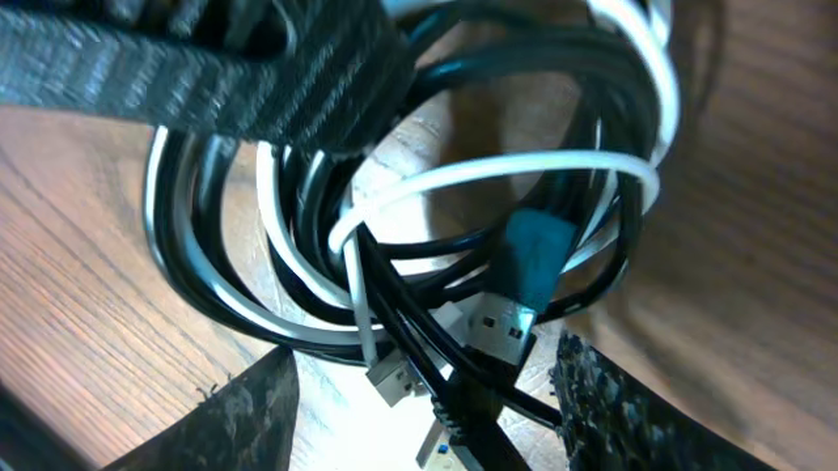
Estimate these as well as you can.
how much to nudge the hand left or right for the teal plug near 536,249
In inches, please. right: 1.0in
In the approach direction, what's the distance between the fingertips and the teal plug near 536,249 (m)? 0.011m
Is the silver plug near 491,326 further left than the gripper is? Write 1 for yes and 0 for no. 0
